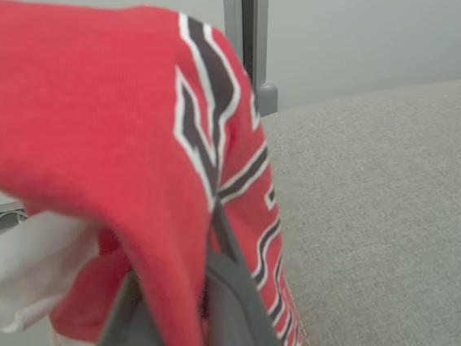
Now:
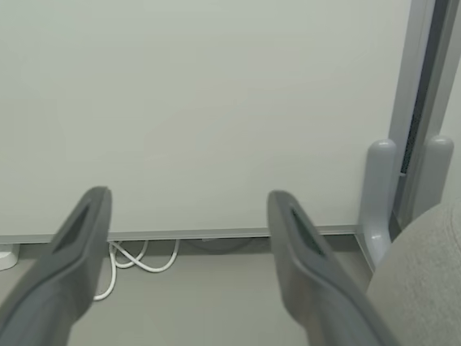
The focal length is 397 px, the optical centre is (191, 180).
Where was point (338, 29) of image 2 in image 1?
[171, 6]
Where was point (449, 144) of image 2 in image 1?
[274, 89]
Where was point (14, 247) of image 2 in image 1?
out of view
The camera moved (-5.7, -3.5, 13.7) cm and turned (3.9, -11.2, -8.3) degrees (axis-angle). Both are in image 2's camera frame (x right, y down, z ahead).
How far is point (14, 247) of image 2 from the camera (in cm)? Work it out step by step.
Match in image 1: out of view, so can't triangulate
Estimated depth ≈ 80.0 cm
